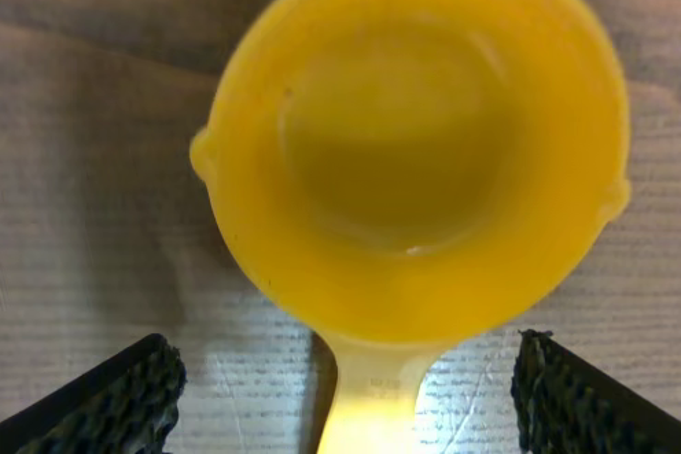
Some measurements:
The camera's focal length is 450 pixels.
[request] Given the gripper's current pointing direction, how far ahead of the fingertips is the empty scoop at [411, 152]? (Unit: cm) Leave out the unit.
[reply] 2.0
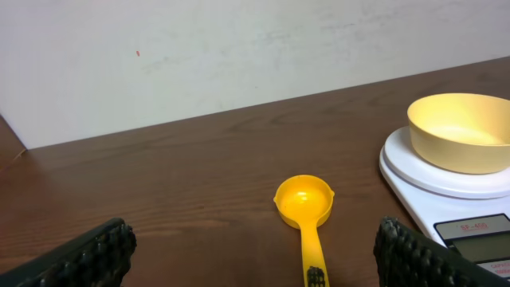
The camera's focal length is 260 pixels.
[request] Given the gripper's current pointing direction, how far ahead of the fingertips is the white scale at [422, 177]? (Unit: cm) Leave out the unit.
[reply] 16.6
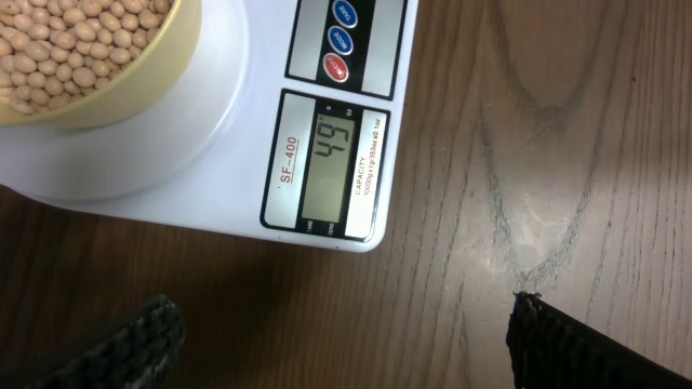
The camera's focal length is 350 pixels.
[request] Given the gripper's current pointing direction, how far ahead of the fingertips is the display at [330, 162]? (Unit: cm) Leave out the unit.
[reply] 9.3
